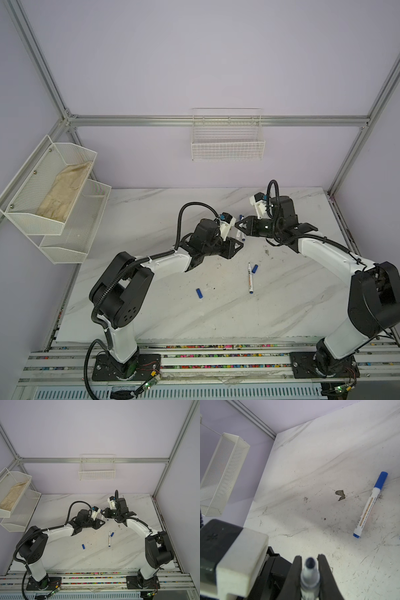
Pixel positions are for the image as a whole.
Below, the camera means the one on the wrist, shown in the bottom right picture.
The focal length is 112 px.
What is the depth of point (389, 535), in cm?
20.5
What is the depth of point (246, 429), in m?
0.604
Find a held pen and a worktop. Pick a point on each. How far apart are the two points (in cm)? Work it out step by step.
Held pen: pixel (310, 579), depth ≈ 6.6 cm
Worktop: pixel (323, 460), depth ≈ 36.3 cm
Gap in the image plane ≈ 16.3 cm
Depth gap = 36.3 - 6.6 = 29.7 cm
Distance = √(gap in the image plane² + depth gap²) = √(16.3² + 29.7²) = 33.9 cm
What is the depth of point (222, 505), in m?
0.474
